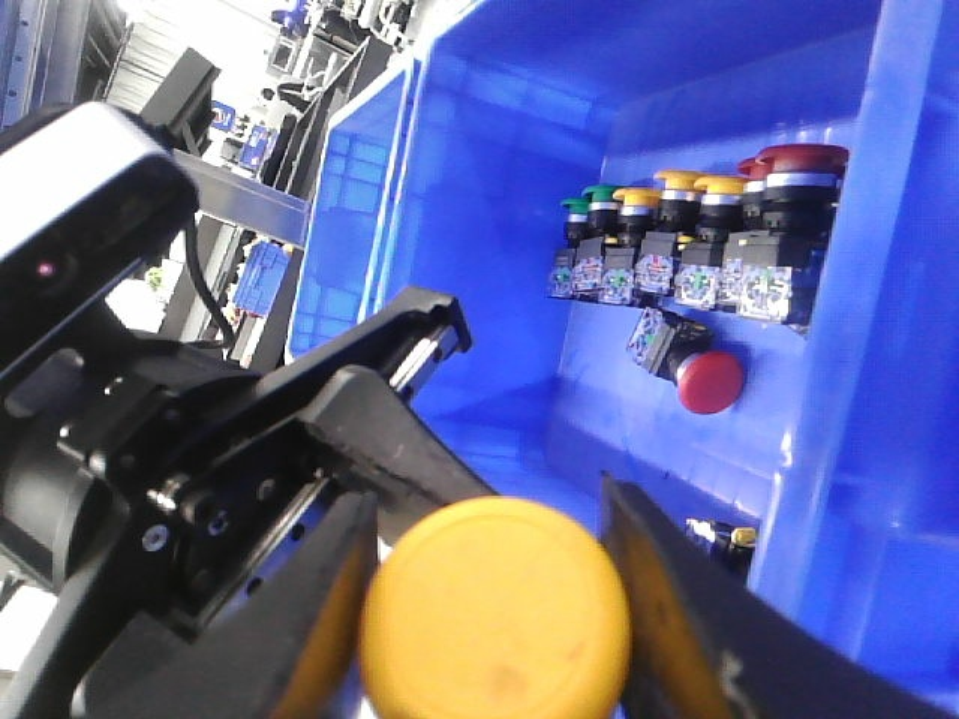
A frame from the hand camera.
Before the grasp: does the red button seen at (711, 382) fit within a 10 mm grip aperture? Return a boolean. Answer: false
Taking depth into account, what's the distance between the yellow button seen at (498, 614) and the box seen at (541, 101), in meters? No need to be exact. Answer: In the real scene, the yellow button seen at (498, 614) and the box seen at (541, 101) are separated by 0.52 m, point to point.
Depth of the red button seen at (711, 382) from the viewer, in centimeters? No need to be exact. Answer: The red button seen at (711, 382) appears at a camera distance of 41 cm.
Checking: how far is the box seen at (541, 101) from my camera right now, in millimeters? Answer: The box seen at (541, 101) sits 565 mm from the camera.
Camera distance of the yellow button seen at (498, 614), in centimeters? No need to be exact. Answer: The range from the camera to the yellow button seen at (498, 614) is 9 cm.
